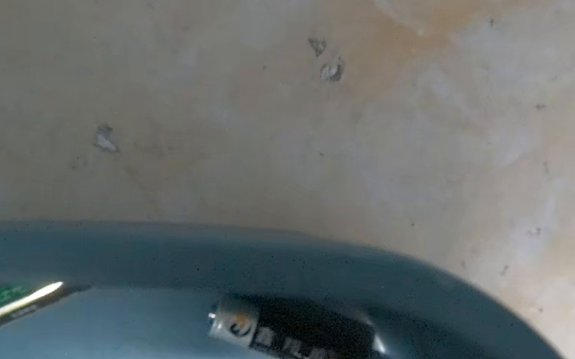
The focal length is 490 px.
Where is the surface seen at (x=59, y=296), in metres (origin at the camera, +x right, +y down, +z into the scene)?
(-0.051, 0.025, 0.106)

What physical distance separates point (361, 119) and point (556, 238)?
0.200 feet

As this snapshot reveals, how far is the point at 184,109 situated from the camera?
0.115 meters

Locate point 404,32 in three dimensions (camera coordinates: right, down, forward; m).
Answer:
(0.027, -0.031, 0.121)

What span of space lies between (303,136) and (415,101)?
29mm

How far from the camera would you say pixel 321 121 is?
0.393ft

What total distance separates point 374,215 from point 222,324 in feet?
0.149

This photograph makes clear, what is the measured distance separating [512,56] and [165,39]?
0.272ft

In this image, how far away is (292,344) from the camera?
0.109 meters

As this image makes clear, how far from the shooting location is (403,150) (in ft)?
0.405

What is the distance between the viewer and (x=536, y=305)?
0.432 feet

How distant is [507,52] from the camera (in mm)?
125

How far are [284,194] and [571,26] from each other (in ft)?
0.262

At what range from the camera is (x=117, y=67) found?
113mm

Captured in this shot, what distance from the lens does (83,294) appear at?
0.364 ft

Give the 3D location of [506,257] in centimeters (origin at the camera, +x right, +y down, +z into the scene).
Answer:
(5.8, 2.0, 12.9)

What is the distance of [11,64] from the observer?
11.0cm

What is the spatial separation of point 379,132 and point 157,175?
0.054 meters
